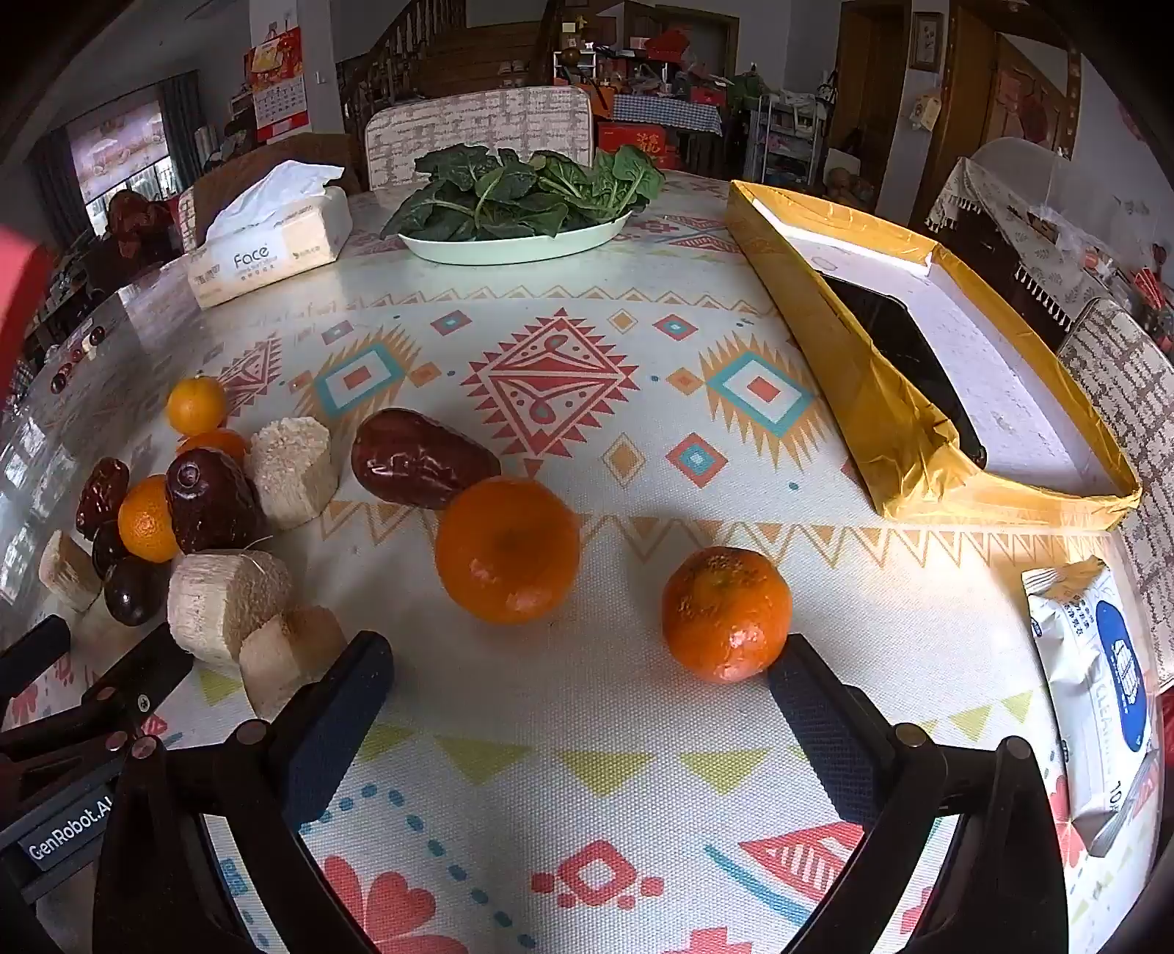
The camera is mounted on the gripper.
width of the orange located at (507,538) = 4 centimeters.
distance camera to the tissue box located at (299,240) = 26 centimeters.
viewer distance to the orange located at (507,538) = 10 centimeters.
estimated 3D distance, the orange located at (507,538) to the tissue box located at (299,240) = 33 centimeters.
